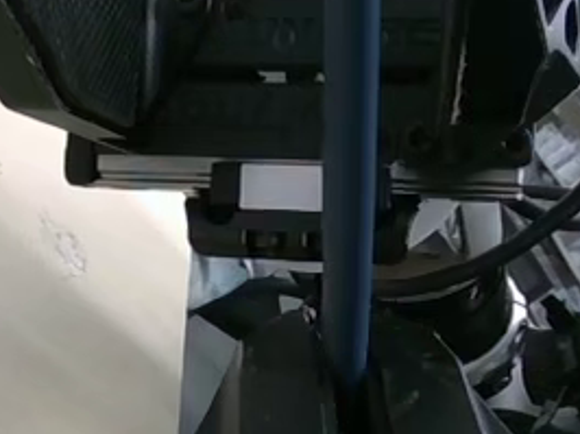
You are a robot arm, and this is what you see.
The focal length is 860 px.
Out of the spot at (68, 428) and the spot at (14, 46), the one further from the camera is the spot at (68, 428).
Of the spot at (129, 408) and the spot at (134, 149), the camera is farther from the spot at (129, 408).
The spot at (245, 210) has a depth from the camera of 140 millimeters.
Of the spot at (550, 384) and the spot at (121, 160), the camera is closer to the spot at (121, 160).
